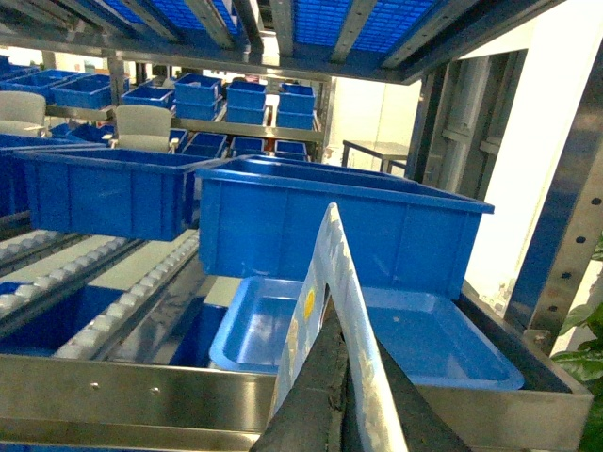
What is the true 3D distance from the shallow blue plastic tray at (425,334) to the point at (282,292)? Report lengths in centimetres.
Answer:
22.2 cm
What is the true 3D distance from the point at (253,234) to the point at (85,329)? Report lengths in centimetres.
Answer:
25.4 cm
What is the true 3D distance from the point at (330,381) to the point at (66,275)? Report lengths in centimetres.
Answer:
69.2 cm
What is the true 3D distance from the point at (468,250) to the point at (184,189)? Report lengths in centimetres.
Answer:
59.0 cm
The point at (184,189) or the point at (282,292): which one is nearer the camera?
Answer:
The point at (282,292)
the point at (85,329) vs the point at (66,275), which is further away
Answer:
The point at (66,275)
